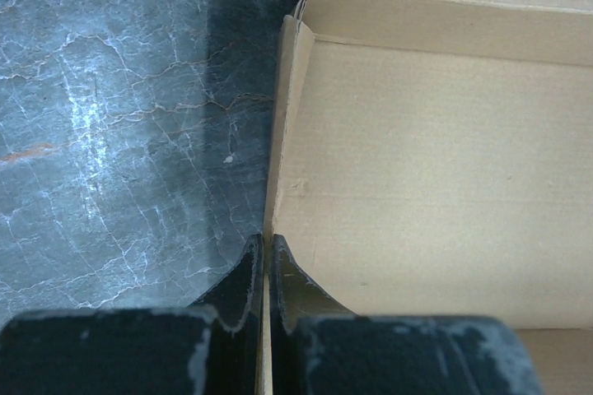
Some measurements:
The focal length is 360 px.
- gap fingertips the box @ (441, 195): 12.6 centimetres
